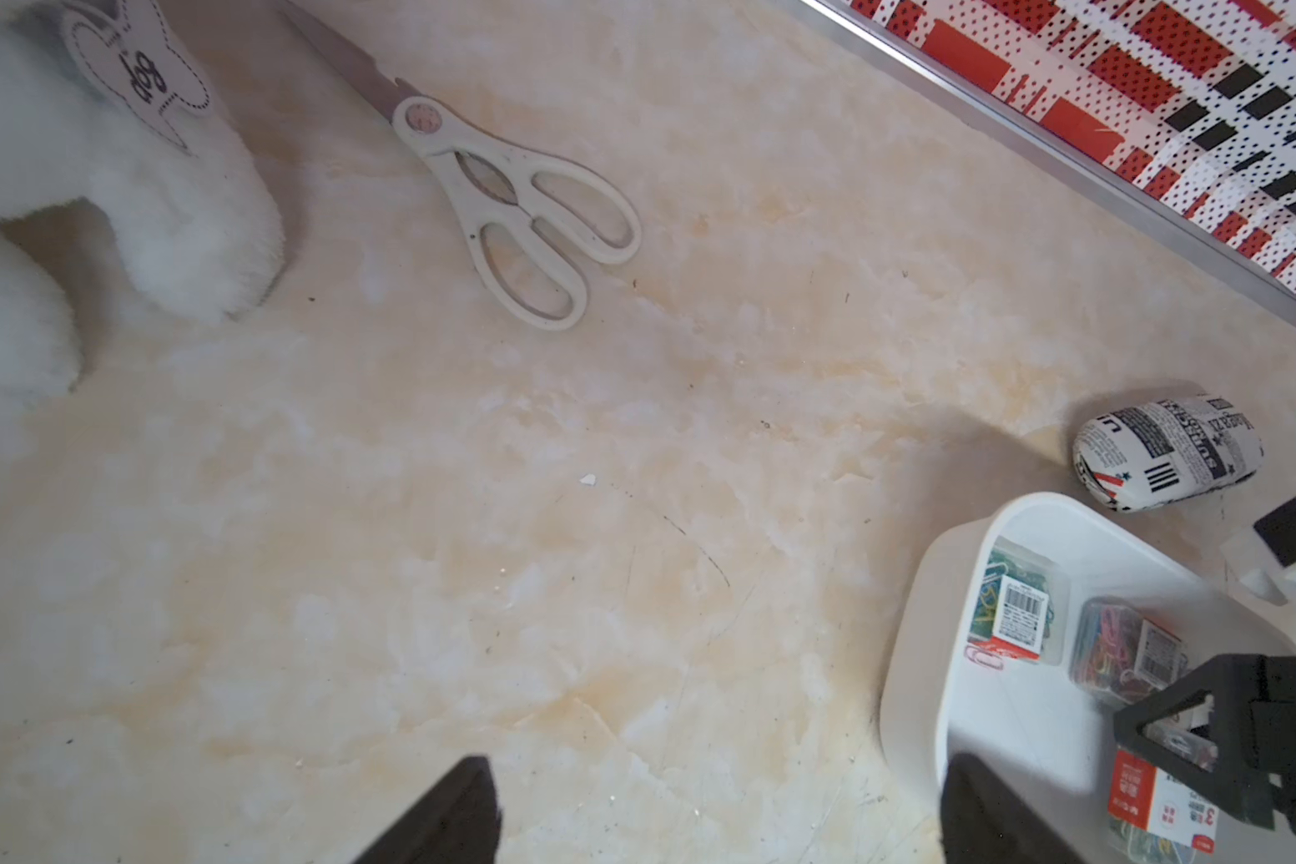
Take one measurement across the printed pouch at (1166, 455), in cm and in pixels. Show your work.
Physical span: about 6.6 cm
Opposite edges: (1152, 400), (1179, 500)
Span in pixels = sqrt((1179 - 1152)^2 + (500 - 400)^2) = 104 px
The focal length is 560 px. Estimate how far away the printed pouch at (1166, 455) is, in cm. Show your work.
Depth = focal length * physical span / span in pixels = 560 * 6.6 / 104 = 35.5 cm
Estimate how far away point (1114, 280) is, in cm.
41.6
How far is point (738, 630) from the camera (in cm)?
28.4
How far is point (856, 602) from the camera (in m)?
0.31
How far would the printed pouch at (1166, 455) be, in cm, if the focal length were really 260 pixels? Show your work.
Depth = focal length * physical span / span in pixels = 260 * 6.6 / 104 = 16.5 cm
